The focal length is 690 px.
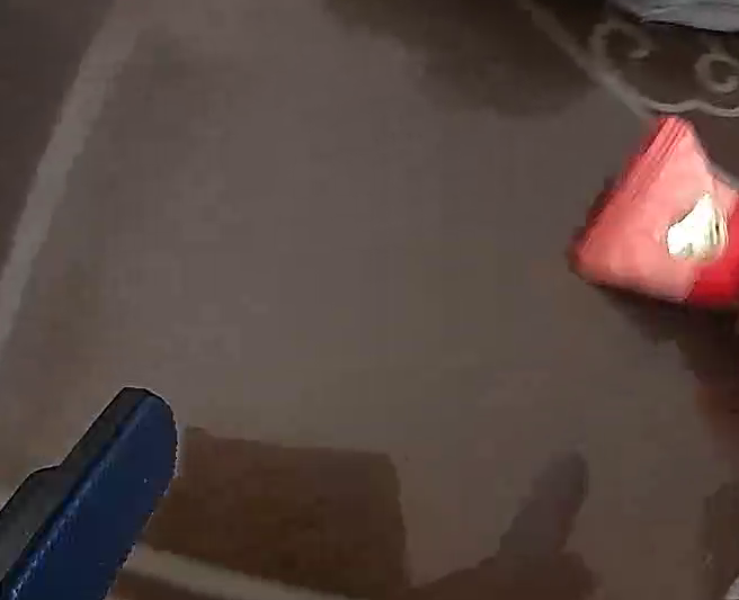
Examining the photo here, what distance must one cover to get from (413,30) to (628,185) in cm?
7.2

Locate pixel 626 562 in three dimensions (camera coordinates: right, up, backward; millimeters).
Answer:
(57, -63, -146)

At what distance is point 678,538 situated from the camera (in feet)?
0.487

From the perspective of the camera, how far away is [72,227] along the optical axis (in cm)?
15.5

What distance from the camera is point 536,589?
5.64 inches

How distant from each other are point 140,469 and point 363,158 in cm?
9.4

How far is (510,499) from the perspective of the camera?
0.487ft

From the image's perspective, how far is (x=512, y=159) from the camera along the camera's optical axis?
0.172m

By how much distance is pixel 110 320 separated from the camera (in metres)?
0.151

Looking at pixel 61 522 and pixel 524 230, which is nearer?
pixel 61 522

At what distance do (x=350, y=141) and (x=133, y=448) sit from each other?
0.095 metres

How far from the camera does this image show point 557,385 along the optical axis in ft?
0.514

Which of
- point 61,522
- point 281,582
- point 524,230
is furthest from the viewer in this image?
point 524,230

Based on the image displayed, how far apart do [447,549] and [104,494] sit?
0.079 meters

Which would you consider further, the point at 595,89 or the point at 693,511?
the point at 595,89

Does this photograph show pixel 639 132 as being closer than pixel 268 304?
No

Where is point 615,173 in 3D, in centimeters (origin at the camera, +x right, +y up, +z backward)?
(6.5, 3.3, -17.4)

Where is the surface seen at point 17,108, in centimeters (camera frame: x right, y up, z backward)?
(-9.4, 4.6, -16.2)

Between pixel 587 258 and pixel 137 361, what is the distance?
0.354 ft

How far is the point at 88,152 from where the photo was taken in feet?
0.528

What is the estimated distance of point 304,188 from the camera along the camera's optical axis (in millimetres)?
164

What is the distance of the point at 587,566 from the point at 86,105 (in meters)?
0.165

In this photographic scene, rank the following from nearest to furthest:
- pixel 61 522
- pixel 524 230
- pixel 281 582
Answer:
pixel 61 522 → pixel 281 582 → pixel 524 230
